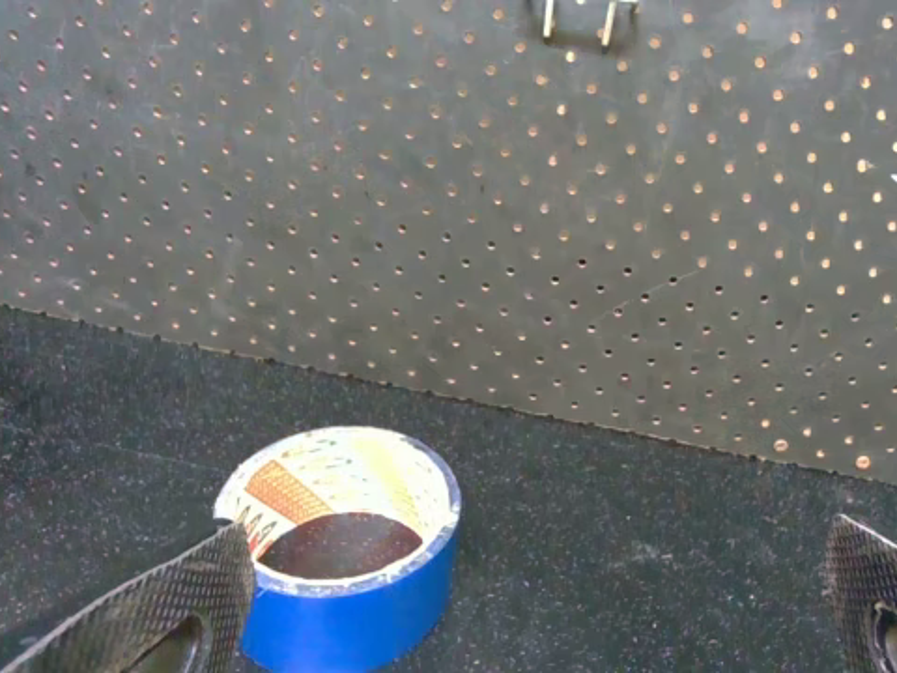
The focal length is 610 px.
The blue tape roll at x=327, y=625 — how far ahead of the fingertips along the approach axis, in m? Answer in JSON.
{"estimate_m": 0.065}
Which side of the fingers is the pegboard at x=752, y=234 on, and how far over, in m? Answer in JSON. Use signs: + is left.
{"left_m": -0.109}
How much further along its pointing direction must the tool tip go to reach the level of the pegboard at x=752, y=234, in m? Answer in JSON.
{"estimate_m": 0.241}
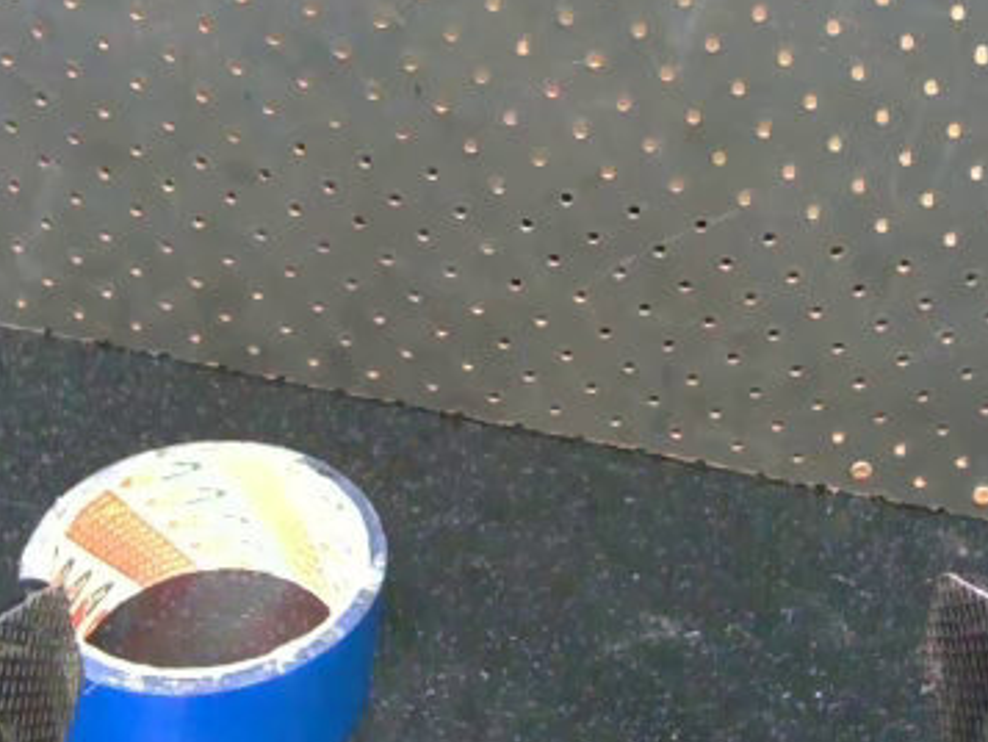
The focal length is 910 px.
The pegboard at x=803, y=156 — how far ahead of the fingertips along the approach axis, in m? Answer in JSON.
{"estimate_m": 0.242}
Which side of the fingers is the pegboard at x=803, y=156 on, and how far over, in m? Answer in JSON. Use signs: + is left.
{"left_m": -0.104}
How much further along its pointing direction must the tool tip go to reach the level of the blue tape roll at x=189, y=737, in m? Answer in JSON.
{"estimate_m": 0.065}
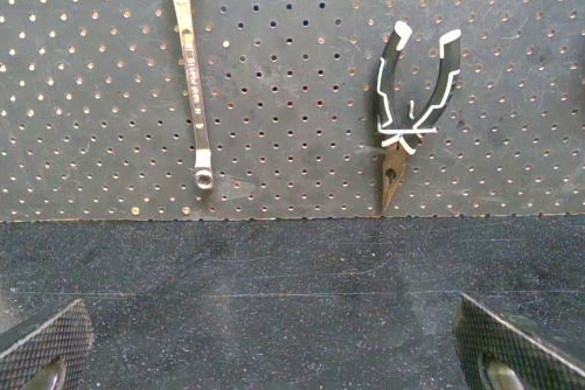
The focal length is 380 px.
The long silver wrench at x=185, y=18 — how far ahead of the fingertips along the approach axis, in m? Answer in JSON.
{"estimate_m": 0.231}
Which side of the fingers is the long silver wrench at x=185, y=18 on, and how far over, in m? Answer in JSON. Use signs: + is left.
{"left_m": 0.072}
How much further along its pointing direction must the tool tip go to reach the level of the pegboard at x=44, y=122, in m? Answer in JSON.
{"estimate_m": 0.246}
